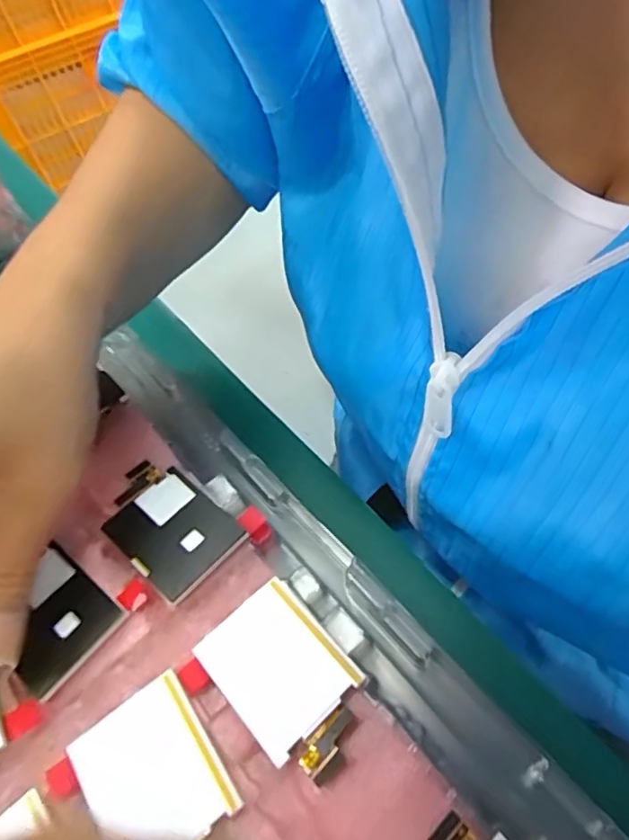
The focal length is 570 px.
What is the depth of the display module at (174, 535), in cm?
21.6
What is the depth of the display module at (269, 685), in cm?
17.8
